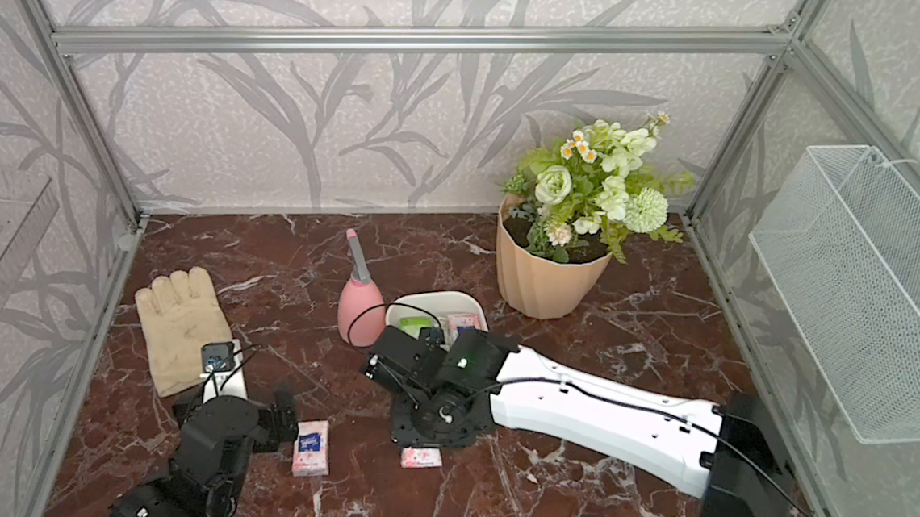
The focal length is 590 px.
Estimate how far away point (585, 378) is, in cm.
51.9
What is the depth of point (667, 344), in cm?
103.4
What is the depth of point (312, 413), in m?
0.953
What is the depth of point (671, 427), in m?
0.471
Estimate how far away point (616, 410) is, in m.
0.487
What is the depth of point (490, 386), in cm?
52.6
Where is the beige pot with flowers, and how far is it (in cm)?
(551, 259), 92.4 cm
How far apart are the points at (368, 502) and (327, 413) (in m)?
0.156
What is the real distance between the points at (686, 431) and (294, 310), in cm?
73.6
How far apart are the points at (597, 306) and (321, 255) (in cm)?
52.6
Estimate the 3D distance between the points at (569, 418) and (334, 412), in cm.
52.0
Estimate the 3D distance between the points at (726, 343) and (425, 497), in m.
0.593
